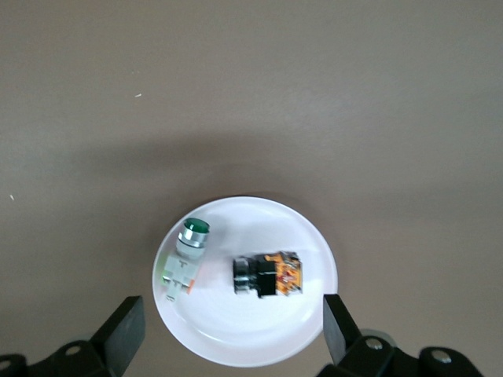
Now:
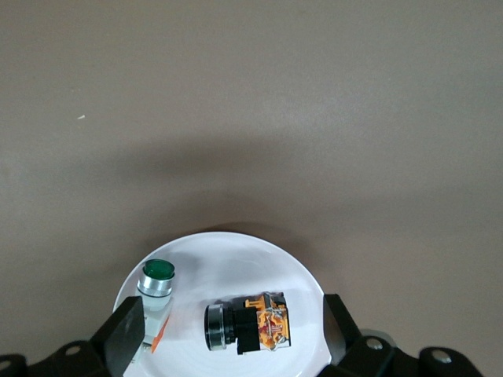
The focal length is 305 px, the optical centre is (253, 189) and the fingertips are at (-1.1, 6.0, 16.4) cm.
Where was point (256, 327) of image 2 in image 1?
[274, 277]
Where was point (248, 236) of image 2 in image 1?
[272, 201]
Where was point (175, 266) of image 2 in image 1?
[209, 225]
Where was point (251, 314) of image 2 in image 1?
[271, 265]
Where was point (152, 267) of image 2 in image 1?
[193, 222]
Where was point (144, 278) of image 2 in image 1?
[185, 231]
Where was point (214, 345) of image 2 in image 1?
[239, 290]
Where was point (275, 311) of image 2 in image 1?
[291, 264]
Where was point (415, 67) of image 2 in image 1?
[418, 74]
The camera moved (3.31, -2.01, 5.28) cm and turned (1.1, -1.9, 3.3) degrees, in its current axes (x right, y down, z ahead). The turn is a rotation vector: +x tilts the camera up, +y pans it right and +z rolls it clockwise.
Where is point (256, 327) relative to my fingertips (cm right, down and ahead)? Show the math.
Match in image 1: (274, 277)
Lens distortion: small
Corrected for the turn = (274, 277) rotated by (-1.1, 1.9, -3.3) degrees = (290, 282)
Parallax in y = 282 − 327 = -45 px
Pixels from centre = 282 − 189 = 93 px
Depth = (focal length × move down − pixels from centre × move ahead) / parallax = (305 × (-2.01) − 93 × 5.28) / (-45) = (-613.05 − 491.04) / (-45) = -1104.09 / (-45) = 24.5 cm
Right of the camera = (x − centre x) × depth / focal length = (256 − 253) × 24.5 / 305 = 0.2 cm
Down from the camera = (y − centre y) × depth / focal length = (327 − 189) × 24.5 / 305 = 11.1 cm
From the fingertips = (right, down, depth) − fingertips = (0.2, 11.1, 24.5) − (-1.1, 6.0, 16.4) = (1.3, 5.1, 8.1) cm
Between the fingers? no
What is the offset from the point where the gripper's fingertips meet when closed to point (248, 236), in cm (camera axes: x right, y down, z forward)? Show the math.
Match in image 1: (272, 201)
Lens distortion: small
Corrected for the turn = (272, 201) rotated by (-1.1, 1.9, -3.3) degrees = (283, 205)
Parallax in x = 283 − 248 = 35 px
Pixels from centre = 283 − 253 = 30 px
Depth = (focal length × move right − pixels from centre × move ahead) / parallax = (305 × 3.31 − 30 × 5.28) / 35 = (1009.55 − 158.4) / 35 = 851.15 / 35 = 24.3 cm
Right of the camera = (x − centre x) × depth / focal length = (248 − 253) × 24.3 / 305 = -0.4 cm
Down from the camera = (y − centre y) × depth / focal length = (236 − 189) × 24.3 / 305 = 3.7 cm
From the fingertips = (right, down, depth) − fingertips = (-0.4, 3.7, 24.3) − (-1.1, 6.0, 16.4) = (0.7, -2.3, 7.9) cm
Between the fingers? no
